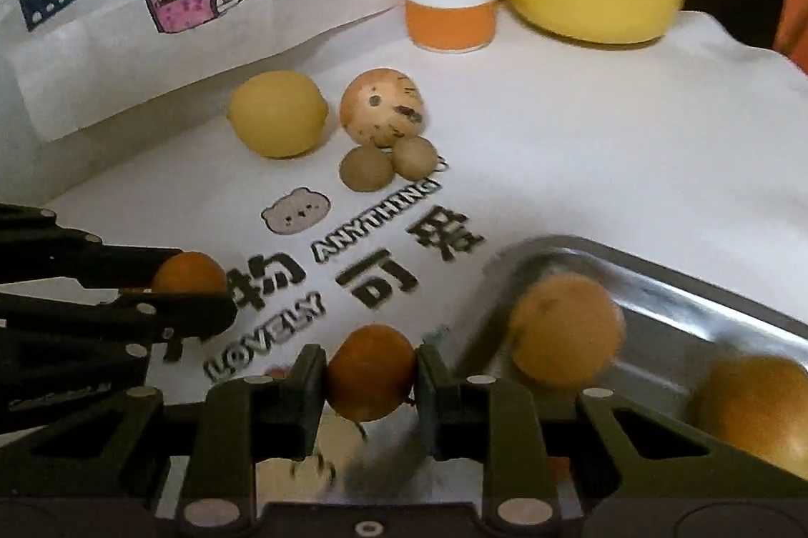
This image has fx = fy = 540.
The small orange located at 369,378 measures 2 centimeters across.
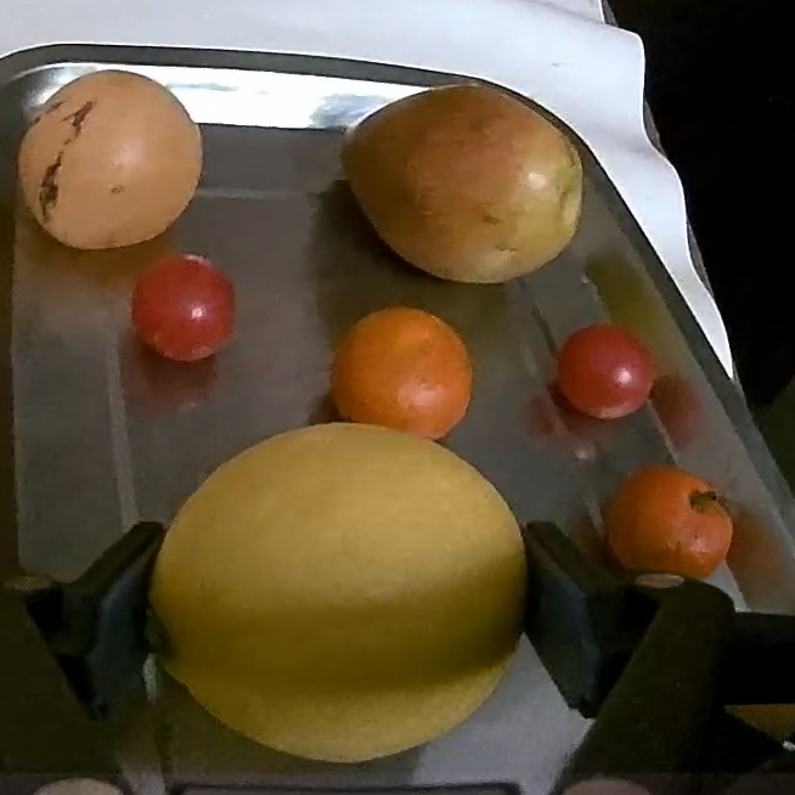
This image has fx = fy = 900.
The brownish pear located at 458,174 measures 6 centimeters across.
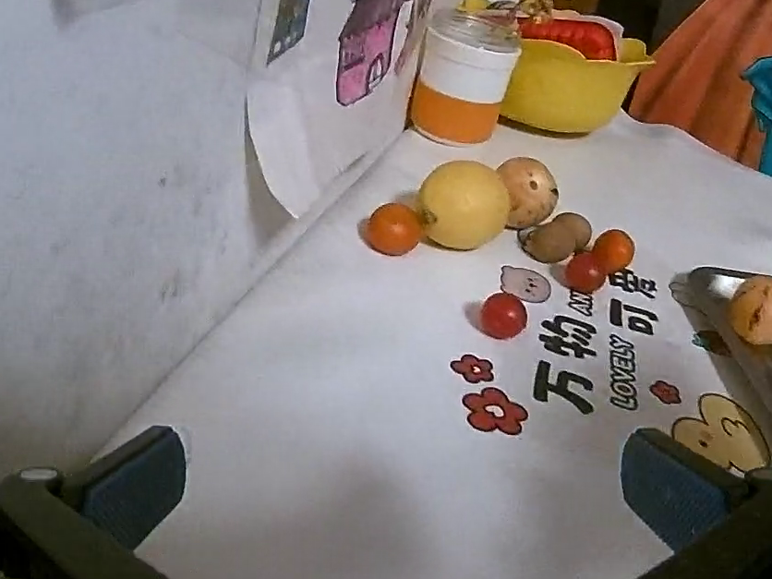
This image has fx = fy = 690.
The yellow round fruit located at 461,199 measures 6 centimeters across.
